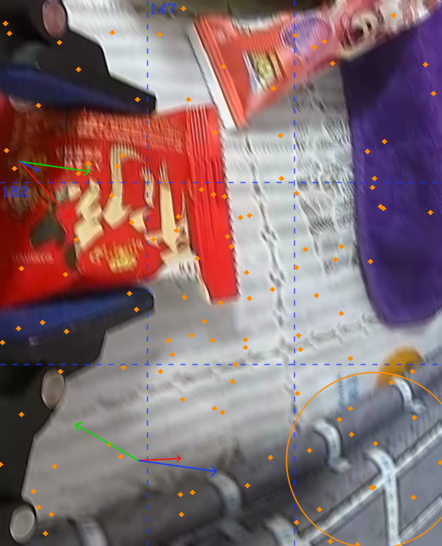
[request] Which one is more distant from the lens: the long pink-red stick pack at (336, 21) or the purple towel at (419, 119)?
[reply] the purple towel
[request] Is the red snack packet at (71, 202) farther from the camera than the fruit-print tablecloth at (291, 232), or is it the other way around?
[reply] the fruit-print tablecloth
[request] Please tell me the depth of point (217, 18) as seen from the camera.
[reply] about 13.9 centimetres
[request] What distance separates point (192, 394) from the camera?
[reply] about 14.2 centimetres
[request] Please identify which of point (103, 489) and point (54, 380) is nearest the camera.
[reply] point (54, 380)
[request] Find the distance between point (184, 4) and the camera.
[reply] about 14.3 centimetres
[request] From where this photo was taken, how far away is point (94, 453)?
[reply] about 12.4 centimetres
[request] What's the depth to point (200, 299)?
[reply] about 14.5 centimetres
